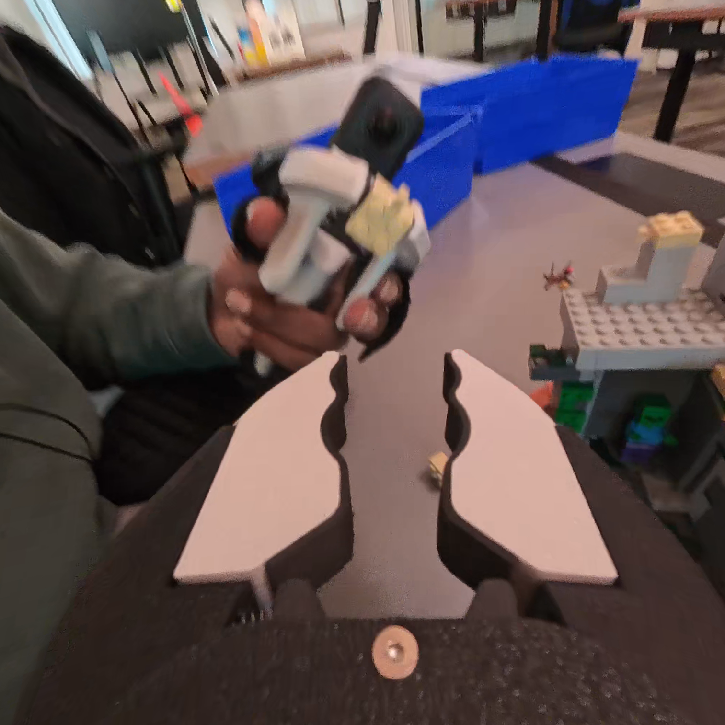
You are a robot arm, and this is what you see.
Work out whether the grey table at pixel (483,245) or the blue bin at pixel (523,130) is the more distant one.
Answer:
the blue bin
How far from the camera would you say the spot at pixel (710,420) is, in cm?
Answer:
16.3 cm
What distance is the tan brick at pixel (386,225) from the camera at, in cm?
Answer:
12.7 cm
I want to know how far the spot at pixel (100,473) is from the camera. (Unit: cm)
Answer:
28.0 cm
